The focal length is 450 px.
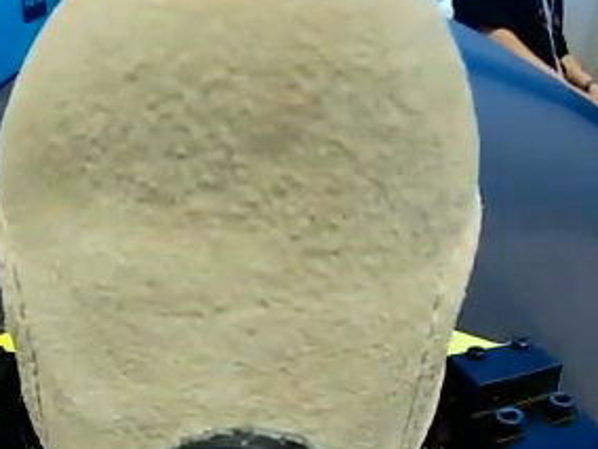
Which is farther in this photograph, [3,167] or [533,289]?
[533,289]

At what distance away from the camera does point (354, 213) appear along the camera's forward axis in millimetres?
56

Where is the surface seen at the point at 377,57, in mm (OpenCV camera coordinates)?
(10, -20, 52)

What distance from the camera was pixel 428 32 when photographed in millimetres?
54

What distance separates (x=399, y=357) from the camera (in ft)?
0.201

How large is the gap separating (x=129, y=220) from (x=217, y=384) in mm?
24

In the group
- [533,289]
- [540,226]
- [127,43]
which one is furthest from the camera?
[540,226]

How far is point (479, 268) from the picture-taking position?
192 millimetres

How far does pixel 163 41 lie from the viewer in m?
0.047

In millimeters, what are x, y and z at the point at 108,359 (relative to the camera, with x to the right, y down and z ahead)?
(-25, 19, 55)

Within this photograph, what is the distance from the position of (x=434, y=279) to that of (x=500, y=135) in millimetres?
307

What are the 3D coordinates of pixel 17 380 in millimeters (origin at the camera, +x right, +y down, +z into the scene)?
(-51, 32, 68)

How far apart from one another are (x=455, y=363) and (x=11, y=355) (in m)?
0.085

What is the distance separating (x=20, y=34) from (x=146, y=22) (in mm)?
390

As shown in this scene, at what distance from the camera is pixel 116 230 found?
0.174ft

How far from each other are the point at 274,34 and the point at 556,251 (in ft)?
0.698

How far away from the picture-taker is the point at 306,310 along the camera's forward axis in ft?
0.186

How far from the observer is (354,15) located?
50mm

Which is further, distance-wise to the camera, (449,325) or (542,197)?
(542,197)

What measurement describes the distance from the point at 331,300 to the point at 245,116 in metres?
0.026

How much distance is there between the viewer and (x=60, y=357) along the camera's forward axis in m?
0.056

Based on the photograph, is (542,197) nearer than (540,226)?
No

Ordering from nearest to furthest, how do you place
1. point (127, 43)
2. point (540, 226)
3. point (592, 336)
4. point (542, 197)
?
point (127, 43), point (592, 336), point (540, 226), point (542, 197)
